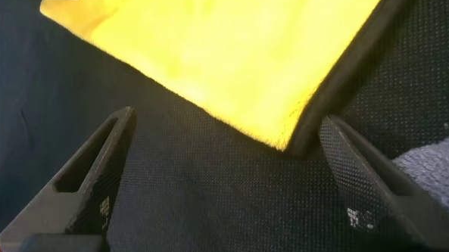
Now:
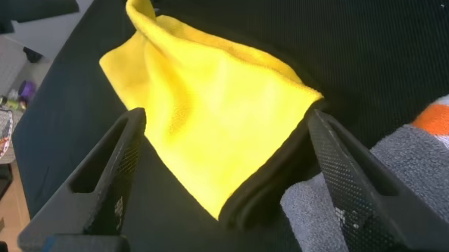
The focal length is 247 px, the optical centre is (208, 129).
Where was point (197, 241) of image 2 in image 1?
[216, 234]
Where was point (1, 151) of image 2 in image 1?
out of view
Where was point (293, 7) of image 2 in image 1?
out of view
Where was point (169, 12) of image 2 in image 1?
out of view
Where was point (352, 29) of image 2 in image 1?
out of view
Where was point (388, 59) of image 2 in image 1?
out of view
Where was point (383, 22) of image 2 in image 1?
out of view
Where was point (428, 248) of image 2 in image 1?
on the gripper
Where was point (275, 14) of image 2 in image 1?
out of view
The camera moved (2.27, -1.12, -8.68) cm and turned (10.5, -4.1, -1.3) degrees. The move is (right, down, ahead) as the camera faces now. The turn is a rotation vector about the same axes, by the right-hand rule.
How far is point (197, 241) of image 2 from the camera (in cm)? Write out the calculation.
Match in image 1: (216, 234)
Lens distortion: small
With the camera's turn undone = (216, 234) rotated by (-10.5, 4.1, 1.3) degrees = (232, 294)
Parallax in y = 294 - 241 = 53 px
Pixels from centre = 294 - 129 = 165 px
Depth = (focal length * move down - pixels from centre * move ahead) / parallax = (247 * (-1.12) - 165 * (-8.68)) / 53 = (-276.64 - (-1432.2)) / 53 = 1155.56 / 53 = 21.8 cm
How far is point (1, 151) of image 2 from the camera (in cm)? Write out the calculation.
Match in image 1: out of view, so can't triangulate
Depth by eye ~ 164.6 cm
